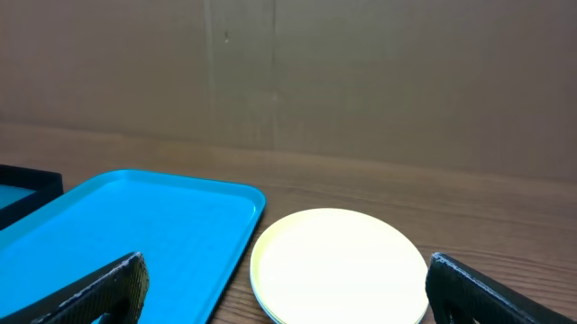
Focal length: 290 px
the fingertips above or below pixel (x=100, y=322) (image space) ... above
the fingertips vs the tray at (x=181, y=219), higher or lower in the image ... lower
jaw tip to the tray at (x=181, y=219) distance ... 14 inches
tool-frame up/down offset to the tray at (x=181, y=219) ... down: 7 inches
